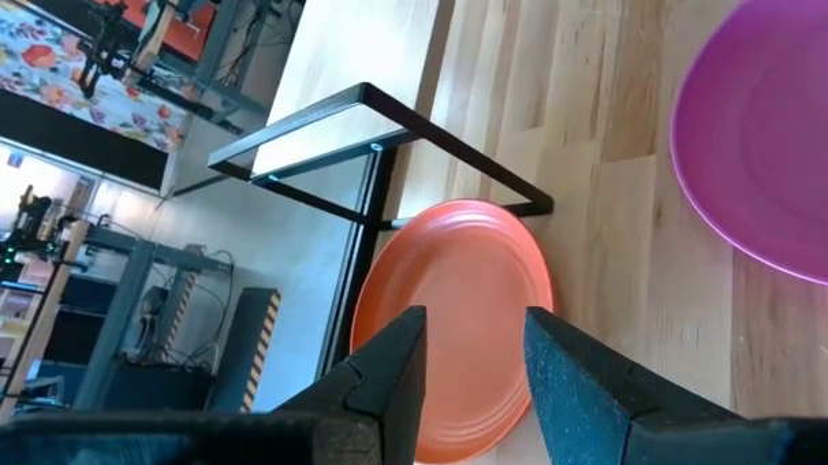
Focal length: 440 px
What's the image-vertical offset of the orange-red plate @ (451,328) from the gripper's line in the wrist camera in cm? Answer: Shift 12.6 centimeters down to line up.
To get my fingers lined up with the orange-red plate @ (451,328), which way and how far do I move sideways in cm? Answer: Should be 0.2 centimeters left.
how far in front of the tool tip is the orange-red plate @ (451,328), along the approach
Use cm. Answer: Roughly 21.6 centimeters ahead of the tips.
